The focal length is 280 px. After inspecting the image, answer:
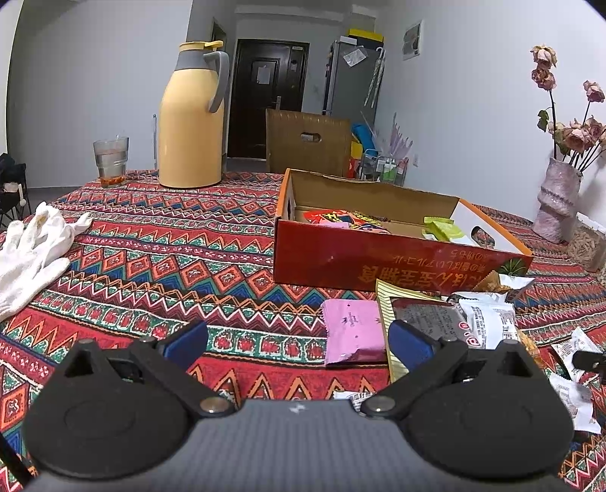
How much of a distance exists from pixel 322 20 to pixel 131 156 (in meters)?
3.629

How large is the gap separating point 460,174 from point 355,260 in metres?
1.387

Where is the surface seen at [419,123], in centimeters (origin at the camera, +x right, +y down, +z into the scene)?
(87.6, -94.0, 177.9)

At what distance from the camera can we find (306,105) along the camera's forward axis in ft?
13.883

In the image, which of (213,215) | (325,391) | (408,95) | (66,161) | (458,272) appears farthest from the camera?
(66,161)

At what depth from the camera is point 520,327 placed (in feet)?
0.823

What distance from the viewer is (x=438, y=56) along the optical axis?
4.598 ft

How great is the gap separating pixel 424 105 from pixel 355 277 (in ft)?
6.379

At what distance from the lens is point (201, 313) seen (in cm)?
23.2

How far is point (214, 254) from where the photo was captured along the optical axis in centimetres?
32.2

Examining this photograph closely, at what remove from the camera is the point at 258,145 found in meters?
4.537

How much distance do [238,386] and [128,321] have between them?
11.1cm

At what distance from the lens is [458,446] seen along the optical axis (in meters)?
0.040

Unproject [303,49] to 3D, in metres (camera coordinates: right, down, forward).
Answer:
(0.077, -3.326, 3.750)

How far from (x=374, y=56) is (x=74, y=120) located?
3.361 metres

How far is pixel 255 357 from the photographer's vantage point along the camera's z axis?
0.652 feet

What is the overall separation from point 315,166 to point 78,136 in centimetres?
284.6

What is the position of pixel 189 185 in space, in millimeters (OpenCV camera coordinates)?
(-220, -136, 530)

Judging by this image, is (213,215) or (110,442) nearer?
(110,442)

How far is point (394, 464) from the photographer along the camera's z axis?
1.57 inches

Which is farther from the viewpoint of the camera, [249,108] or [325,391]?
[249,108]

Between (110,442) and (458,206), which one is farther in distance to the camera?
(458,206)

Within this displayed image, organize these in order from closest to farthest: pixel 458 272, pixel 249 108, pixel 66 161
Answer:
pixel 458 272, pixel 66 161, pixel 249 108
